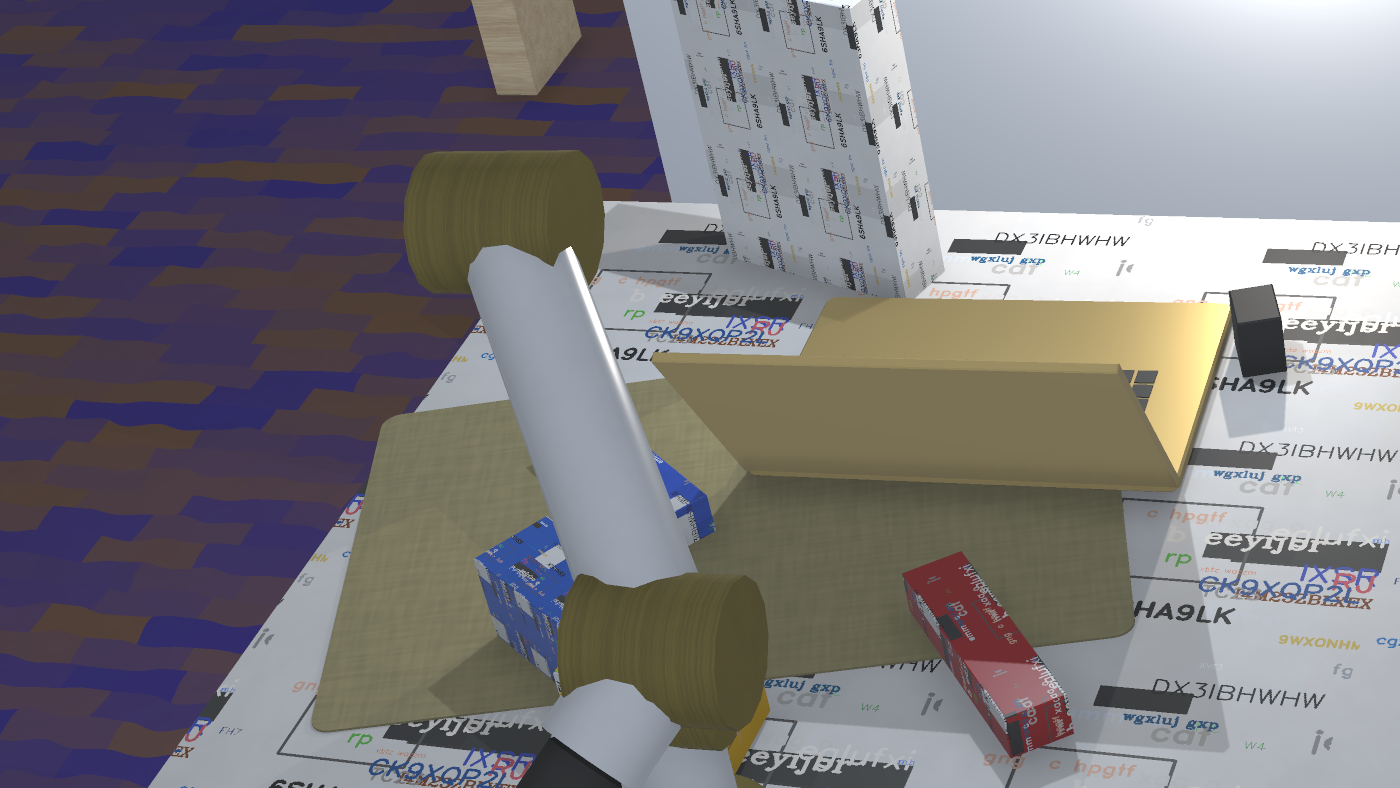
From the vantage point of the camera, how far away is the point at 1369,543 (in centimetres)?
213.7

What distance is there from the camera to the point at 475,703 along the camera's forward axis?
219.0cm

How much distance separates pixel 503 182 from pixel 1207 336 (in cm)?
88.6

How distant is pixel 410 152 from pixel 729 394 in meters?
2.066

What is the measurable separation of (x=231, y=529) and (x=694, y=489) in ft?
4.418

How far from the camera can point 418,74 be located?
4384 millimetres

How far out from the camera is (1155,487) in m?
2.228

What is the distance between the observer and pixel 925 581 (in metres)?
2.141

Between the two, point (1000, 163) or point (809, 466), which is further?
point (1000, 163)

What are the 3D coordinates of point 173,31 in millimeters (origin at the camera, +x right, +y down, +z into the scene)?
(-832, -573, 4677)

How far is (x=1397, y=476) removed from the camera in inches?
86.32

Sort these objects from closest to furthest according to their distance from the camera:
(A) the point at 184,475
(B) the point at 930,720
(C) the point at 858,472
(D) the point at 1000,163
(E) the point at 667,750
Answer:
(E) the point at 667,750 → (B) the point at 930,720 → (C) the point at 858,472 → (D) the point at 1000,163 → (A) the point at 184,475

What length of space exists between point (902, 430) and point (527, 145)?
6.581 feet

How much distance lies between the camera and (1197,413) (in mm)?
2283

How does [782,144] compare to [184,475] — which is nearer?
[782,144]

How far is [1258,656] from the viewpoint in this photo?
206.2 centimetres

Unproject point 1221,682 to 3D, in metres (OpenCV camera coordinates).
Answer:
(0.361, 0.200, 2.048)
